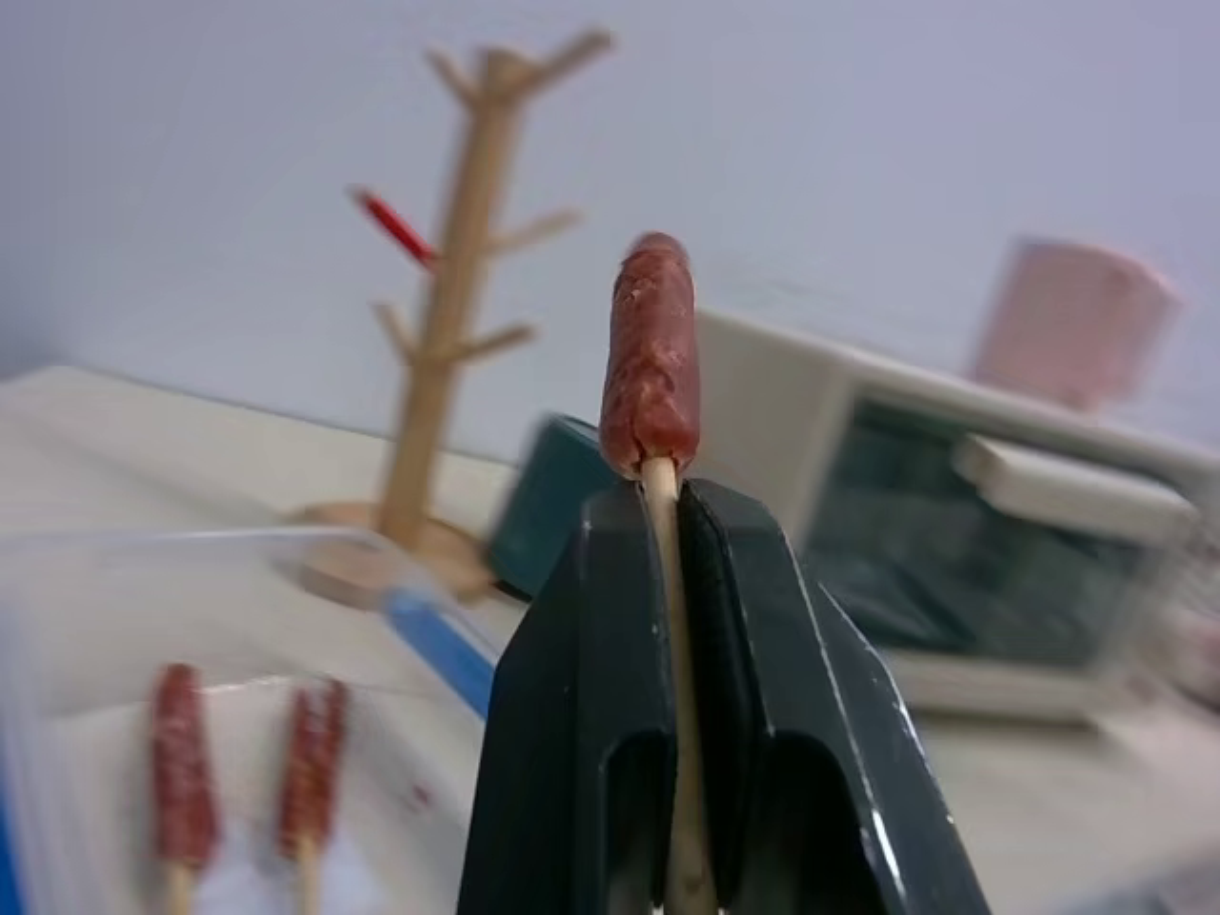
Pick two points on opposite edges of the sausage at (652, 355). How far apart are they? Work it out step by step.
Real span ≈ 1.4 cm
Opposite edges: (609, 355), (696, 355)
Span in the image = 696 - 609 = 87 px
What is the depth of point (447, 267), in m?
0.42
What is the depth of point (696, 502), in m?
0.09
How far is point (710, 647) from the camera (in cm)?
7.0
